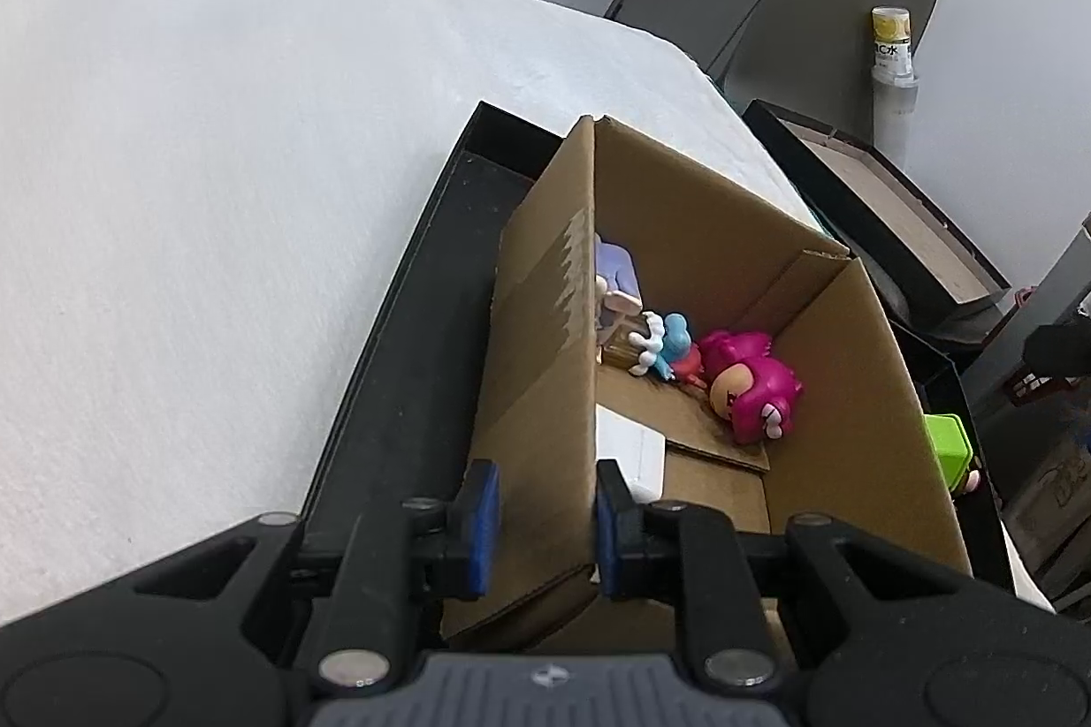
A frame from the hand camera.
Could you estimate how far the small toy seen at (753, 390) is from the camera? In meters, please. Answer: 0.282 meters
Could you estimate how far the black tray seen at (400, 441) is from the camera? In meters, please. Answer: 0.230 meters
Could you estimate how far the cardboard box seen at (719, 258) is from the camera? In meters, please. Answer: 0.297 meters
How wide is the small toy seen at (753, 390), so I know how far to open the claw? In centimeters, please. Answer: 3.8 centimeters
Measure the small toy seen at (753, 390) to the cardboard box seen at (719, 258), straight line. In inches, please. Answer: 2.5 inches
